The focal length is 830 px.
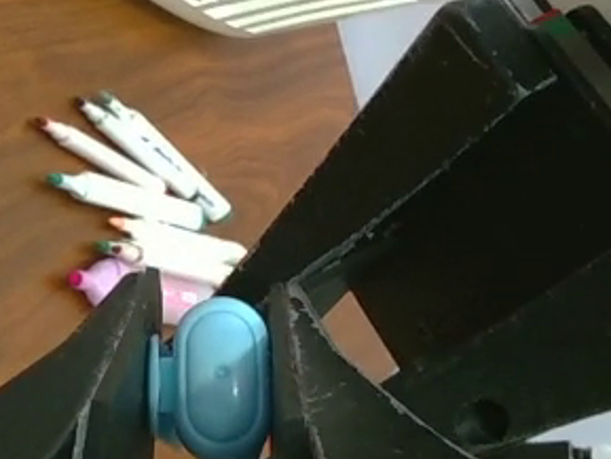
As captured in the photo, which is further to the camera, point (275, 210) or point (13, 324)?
point (275, 210)

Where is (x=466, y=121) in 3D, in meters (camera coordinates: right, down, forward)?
(0.027, -0.018, 0.139)

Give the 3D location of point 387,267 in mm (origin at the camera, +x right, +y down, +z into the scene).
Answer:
(19, 9, 194)

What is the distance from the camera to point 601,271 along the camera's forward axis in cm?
12.9

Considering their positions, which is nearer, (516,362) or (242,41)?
(516,362)

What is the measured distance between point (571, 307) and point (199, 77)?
1.176 feet

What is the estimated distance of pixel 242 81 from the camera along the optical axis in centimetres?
50.9

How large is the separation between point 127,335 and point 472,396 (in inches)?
2.57

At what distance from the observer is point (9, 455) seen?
75mm

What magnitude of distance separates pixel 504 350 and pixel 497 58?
49mm

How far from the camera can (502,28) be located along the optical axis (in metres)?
0.138

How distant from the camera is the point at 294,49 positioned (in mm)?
592

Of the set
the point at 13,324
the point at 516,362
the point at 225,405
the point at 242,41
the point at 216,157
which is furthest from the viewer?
the point at 242,41

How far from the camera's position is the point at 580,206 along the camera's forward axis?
0.144 metres

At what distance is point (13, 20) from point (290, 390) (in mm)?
283

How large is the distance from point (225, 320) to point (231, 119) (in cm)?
37.8

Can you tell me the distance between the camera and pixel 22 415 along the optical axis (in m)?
0.086

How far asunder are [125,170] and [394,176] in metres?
0.242

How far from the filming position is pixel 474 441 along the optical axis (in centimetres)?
15.0

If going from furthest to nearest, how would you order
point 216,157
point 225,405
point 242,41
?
point 242,41, point 216,157, point 225,405

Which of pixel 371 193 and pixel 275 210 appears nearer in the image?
pixel 371 193

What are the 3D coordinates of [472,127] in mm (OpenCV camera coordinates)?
(28, -17, 138)

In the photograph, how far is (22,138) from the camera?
1.072ft
